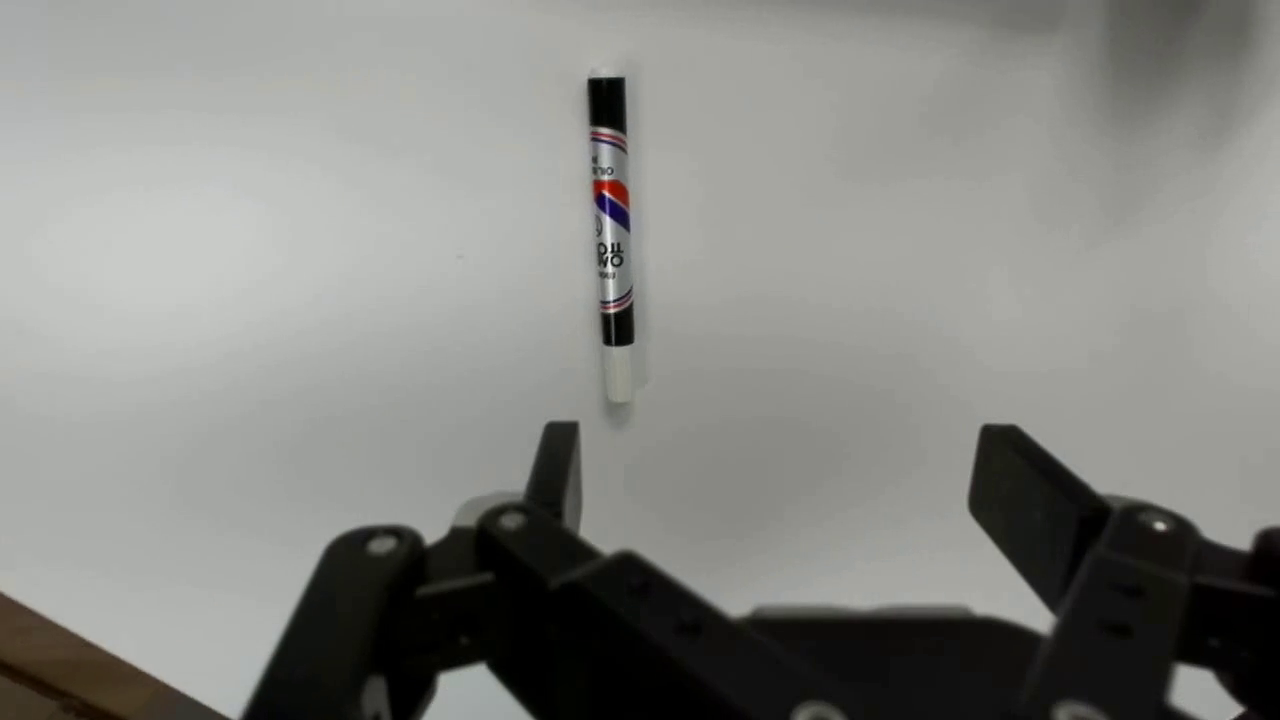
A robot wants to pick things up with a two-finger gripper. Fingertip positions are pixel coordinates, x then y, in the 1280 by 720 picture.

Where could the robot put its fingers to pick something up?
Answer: [[572, 247], [654, 244]]

